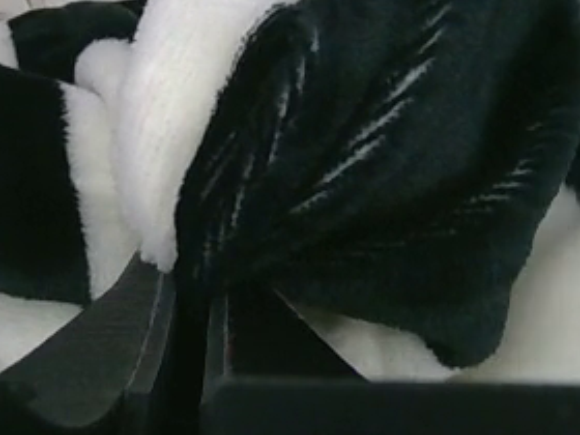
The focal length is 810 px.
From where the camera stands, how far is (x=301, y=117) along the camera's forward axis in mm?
111

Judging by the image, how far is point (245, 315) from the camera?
0.324 feet

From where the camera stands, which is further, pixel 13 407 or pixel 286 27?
pixel 286 27

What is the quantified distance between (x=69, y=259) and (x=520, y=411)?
13.2cm

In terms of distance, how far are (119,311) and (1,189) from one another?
0.07 meters

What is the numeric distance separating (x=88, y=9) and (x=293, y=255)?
226 mm

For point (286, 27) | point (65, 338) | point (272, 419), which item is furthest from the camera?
point (286, 27)

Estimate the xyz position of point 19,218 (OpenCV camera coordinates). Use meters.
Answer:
(-0.052, 0.000, 0.153)

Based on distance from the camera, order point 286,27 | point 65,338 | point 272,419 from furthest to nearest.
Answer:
point 286,27 > point 65,338 > point 272,419

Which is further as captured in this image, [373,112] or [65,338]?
[373,112]

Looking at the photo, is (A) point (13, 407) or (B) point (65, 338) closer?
(A) point (13, 407)

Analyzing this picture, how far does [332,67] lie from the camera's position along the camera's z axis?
0.11 meters

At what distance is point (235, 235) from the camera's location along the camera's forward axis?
0.11 metres

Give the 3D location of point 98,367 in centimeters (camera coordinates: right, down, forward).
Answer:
(-1.9, 1.5, 8.3)

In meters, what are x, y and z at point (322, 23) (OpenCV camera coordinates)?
(0.004, -0.027, 0.112)

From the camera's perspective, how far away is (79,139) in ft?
0.51

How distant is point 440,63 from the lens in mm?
118

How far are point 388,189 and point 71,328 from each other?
4.8 centimetres

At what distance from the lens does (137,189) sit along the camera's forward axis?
0.12 metres

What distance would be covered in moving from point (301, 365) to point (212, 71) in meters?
0.06

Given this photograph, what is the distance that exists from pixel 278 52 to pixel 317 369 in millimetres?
49

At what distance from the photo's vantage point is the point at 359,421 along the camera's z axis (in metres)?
0.03

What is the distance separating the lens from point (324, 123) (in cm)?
11.3
